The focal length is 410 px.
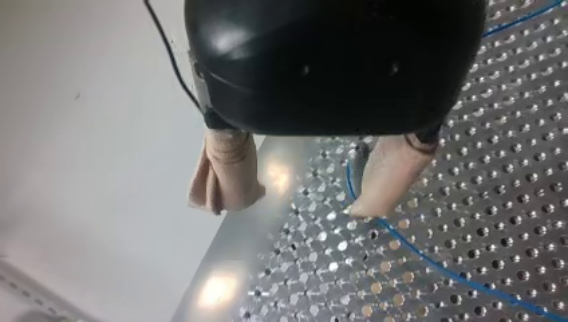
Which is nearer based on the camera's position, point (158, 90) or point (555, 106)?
point (555, 106)

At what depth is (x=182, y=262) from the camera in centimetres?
39.5

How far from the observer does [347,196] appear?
37.1 cm

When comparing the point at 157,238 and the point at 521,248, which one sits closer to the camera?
the point at 521,248

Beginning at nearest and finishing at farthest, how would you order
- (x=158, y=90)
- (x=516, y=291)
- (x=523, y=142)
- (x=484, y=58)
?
(x=516, y=291), (x=523, y=142), (x=484, y=58), (x=158, y=90)

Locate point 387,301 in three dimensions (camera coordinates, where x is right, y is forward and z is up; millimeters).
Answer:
(83, 342, -107)

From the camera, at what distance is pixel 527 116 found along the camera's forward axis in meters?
0.361

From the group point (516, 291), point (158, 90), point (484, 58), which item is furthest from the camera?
point (158, 90)

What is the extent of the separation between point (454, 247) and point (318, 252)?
0.115 m

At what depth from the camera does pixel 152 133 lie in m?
0.444

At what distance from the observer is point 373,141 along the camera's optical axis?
37.8 centimetres

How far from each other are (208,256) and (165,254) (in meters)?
0.051

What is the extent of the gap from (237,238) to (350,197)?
111mm

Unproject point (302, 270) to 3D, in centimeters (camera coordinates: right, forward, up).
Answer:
(1.2, 36.1, -8.6)

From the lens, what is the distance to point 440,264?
1.122ft

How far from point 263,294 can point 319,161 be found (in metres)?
0.131

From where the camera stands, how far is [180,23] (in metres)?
0.469

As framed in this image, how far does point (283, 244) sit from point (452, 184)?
0.159 metres

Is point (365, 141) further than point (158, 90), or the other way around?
point (158, 90)

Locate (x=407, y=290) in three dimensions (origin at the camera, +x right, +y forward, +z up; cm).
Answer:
(10.0, 34.2, -9.8)

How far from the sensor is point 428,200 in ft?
1.173

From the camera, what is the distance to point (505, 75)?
37.4 centimetres
